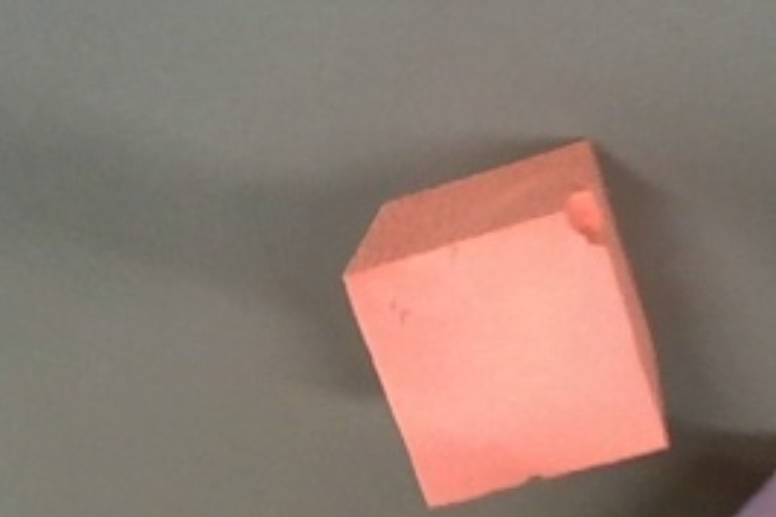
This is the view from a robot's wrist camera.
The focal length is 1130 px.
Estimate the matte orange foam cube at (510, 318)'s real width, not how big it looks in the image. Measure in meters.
~0.062 meters.
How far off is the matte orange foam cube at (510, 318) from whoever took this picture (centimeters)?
~25.3 centimeters.
